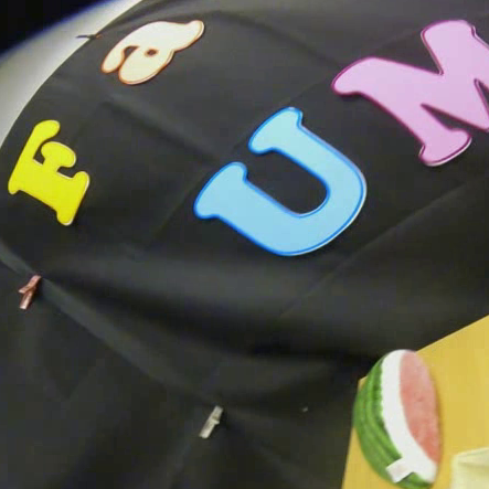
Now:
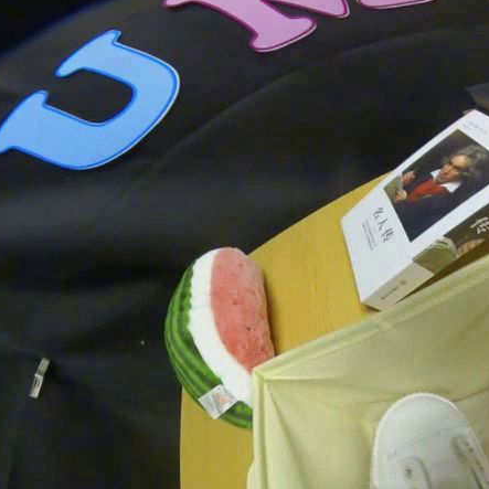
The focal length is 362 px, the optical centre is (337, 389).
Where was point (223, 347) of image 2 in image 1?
[409, 432]
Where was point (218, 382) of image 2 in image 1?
[399, 457]
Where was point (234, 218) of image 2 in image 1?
[408, 319]
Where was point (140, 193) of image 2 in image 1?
[332, 288]
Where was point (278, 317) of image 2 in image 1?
[443, 411]
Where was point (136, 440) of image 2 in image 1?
out of view
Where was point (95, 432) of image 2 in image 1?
[250, 476]
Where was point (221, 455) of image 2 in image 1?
out of view
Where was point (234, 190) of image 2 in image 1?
[411, 296]
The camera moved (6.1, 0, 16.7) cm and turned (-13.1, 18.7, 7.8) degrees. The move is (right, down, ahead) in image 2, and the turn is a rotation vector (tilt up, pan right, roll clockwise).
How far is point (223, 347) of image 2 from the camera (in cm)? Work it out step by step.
In image 1: (409, 432)
Lens distortion: too large to triangulate
Estimated depth: about 41.6 cm
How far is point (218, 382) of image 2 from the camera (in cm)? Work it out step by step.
In image 1: (399, 457)
Lens distortion: too large to triangulate
Estimated depth: about 41.7 cm
